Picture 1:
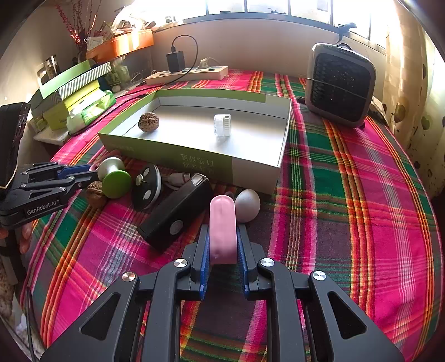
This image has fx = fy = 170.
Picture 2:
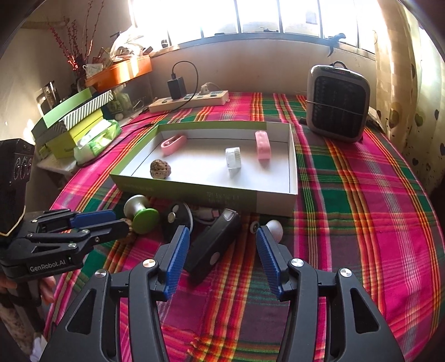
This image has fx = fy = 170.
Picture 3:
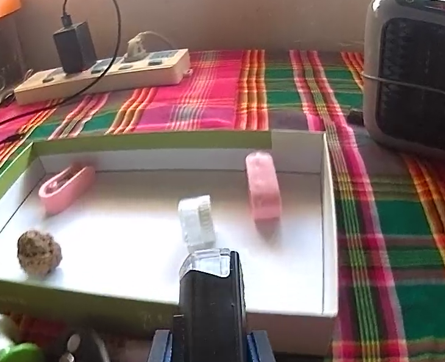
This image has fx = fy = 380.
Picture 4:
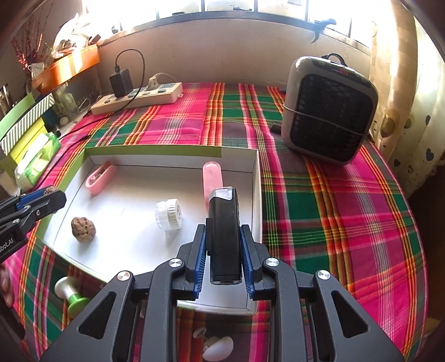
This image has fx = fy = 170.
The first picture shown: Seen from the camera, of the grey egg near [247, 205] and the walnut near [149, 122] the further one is the walnut.
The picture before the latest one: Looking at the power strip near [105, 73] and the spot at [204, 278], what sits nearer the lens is the spot at [204, 278].
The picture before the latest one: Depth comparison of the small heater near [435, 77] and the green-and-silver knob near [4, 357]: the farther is the small heater.
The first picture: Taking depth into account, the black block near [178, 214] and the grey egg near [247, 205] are 2 in apart.
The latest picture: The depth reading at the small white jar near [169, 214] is 5 in.
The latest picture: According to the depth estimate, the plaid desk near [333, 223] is 6 in from the camera.
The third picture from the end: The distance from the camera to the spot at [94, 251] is 6 in.
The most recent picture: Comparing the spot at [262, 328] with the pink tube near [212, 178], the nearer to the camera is the spot at [262, 328].
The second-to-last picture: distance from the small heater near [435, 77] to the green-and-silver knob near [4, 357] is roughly 13 in
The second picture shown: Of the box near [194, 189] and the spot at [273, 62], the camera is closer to the box near [194, 189].
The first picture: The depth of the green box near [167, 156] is 6 in.
